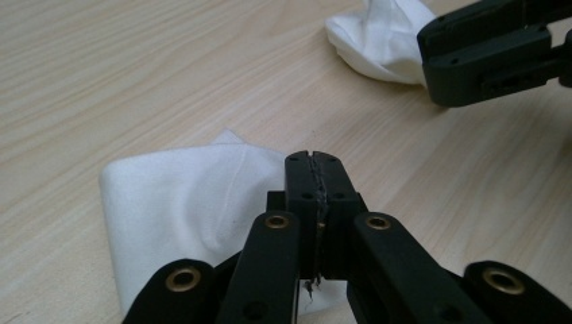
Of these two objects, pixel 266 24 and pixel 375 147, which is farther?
pixel 266 24

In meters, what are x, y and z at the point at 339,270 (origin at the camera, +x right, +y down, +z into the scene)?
(0.014, 0.028, 0.076)

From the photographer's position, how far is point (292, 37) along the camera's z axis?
211mm

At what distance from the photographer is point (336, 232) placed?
0.076 meters

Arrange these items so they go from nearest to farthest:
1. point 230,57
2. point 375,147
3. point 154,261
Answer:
point 154,261 → point 375,147 → point 230,57

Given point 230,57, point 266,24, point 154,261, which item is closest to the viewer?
point 154,261

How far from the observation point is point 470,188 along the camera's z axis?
0.521ft

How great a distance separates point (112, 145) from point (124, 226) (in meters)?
0.054

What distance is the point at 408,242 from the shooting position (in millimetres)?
62

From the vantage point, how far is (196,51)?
193mm

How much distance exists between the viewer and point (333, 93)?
0.610 feet

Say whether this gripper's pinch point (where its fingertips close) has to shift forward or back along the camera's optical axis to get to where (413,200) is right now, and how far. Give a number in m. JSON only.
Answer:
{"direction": "forward", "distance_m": 0.038}

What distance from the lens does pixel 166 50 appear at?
0.629 feet

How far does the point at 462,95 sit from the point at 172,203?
13.0 cm

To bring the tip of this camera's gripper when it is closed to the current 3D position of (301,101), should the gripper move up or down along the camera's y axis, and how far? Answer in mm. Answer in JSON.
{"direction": "up", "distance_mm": 44}

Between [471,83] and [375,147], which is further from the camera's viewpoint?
[375,147]

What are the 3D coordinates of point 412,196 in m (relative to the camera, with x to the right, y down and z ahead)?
(0.066, 0.018, 0.153)

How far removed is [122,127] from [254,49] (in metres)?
0.099

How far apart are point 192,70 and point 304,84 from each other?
0.071 m

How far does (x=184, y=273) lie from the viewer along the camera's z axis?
0.060m

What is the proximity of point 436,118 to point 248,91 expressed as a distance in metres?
0.119

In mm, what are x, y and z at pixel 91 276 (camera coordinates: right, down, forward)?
(-80, 47, 119)

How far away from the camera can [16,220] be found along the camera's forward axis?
0.417 feet

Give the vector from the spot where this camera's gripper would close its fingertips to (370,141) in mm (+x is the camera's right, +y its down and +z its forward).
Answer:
(39, -20, 56)

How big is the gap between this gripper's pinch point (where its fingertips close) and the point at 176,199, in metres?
0.059

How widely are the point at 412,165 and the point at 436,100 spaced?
4.4 centimetres

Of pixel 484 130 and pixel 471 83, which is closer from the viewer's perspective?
pixel 471 83
